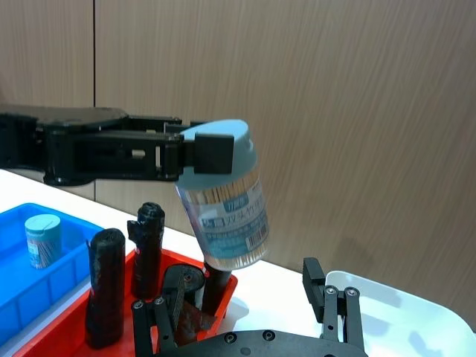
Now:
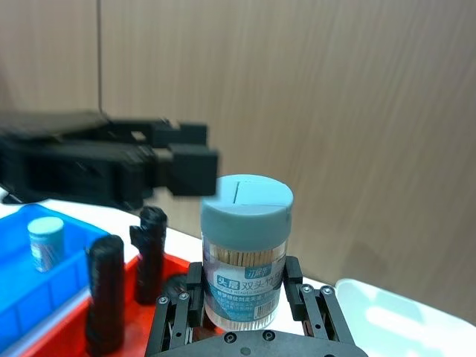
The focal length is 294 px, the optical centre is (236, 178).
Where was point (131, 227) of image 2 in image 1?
[128, 222]
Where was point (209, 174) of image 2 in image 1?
moved
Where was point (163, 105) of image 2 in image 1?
[157, 105]
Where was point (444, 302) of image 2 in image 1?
[425, 291]
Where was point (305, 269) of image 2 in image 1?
[295, 263]
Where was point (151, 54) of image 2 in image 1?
[146, 55]
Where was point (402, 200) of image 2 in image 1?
[387, 196]
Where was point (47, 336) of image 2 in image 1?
[50, 327]
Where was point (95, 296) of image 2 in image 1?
[96, 288]
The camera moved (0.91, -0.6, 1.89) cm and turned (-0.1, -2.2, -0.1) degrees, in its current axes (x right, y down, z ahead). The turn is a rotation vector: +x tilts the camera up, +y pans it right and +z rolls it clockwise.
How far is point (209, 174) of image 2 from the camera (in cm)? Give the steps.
Match in image 1: it moved, so can't triangulate
Estimated depth ≈ 11.7 cm
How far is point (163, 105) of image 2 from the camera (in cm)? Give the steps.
Match in image 1: (157, 105)
Lens distortion: small
Without the rotation = (157, 105) rotated by (0.1, 2.2, 0.1) degrees = (169, 105)
Disparity in x = 169 − 163 = 6 px, too small to triangulate
Estimated depth ≈ 57.9 cm
